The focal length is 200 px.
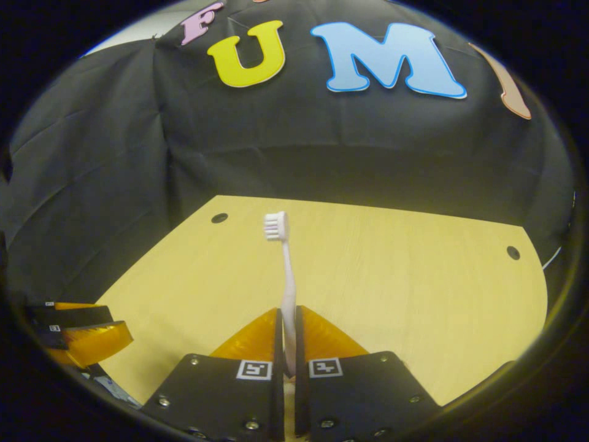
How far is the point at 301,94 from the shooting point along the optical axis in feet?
1.611

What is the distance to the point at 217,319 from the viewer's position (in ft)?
0.907

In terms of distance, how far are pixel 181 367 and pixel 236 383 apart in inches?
0.99

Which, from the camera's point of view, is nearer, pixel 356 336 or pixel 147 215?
pixel 356 336

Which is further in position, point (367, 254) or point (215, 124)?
point (215, 124)

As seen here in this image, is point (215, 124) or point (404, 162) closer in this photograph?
point (404, 162)

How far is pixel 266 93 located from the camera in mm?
529

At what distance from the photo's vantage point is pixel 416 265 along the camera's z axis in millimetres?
335

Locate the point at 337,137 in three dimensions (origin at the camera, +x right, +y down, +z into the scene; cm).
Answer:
(12.7, -27.7, 53.4)

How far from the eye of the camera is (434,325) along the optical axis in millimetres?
207

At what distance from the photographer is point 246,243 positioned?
1.589 feet

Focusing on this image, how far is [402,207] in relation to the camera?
22.04 inches

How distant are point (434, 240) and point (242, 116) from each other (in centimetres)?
73.1

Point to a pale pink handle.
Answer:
(287,276)

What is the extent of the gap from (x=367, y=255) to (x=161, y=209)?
912 millimetres

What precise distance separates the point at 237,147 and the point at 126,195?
660mm

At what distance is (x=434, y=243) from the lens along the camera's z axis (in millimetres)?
380

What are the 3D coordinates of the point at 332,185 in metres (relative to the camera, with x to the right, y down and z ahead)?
(0.123, -0.134, 0.643)
